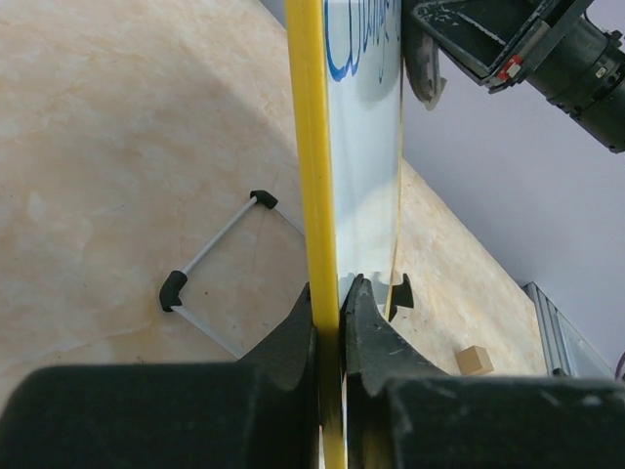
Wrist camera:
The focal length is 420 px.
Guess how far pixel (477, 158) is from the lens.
28 inches.
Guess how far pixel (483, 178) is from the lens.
29 inches.
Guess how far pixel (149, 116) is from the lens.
13 inches.
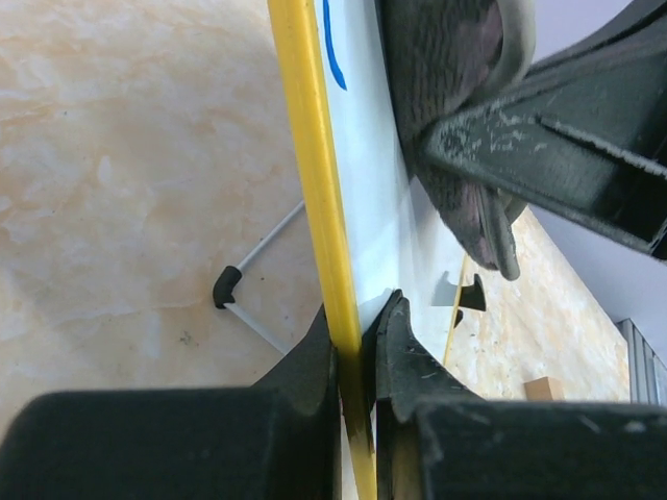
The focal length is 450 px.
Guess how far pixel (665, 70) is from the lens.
5 inches.
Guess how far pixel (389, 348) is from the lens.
4 inches.
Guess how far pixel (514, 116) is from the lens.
5 inches.
